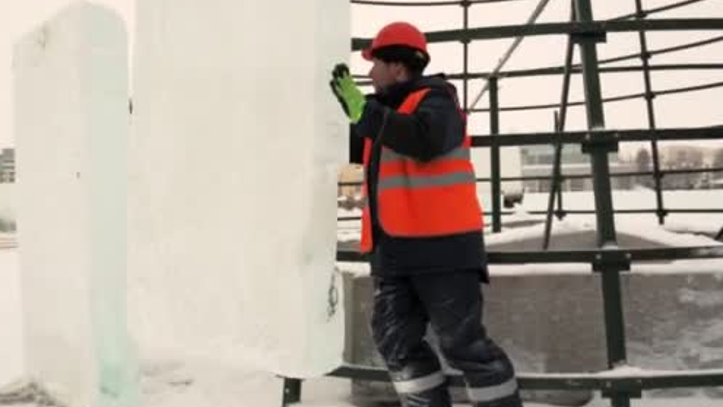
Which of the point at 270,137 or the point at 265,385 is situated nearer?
the point at 270,137

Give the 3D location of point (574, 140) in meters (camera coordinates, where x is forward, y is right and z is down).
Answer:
(2.23, 0.82, -0.24)

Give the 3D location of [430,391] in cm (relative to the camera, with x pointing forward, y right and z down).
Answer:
(222, 27, 73)

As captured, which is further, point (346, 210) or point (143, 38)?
point (346, 210)

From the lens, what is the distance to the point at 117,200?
8.72ft

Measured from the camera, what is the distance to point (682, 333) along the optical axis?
2.50m

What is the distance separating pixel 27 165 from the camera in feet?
10.0

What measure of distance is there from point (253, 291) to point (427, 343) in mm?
847

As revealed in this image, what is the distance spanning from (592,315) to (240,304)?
1.56m

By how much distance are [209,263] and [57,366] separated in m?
1.49

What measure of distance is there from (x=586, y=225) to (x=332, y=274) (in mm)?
2611

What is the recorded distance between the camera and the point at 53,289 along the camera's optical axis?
2.81 m

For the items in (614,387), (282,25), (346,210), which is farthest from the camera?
(346,210)

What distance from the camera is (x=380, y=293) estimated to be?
227 cm

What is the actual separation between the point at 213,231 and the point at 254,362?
0.46 m

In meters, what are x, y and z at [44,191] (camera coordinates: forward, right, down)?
(2.88, -1.64, -0.06)

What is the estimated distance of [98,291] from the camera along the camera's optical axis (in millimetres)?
2553

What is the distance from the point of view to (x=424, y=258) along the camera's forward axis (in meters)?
2.04

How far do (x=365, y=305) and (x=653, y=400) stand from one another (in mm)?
1289

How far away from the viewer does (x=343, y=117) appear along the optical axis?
6.61 feet

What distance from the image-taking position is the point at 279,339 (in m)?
1.80

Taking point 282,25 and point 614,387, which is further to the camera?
point 614,387

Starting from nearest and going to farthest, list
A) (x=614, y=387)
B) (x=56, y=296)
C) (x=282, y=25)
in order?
(x=282, y=25) < (x=614, y=387) < (x=56, y=296)
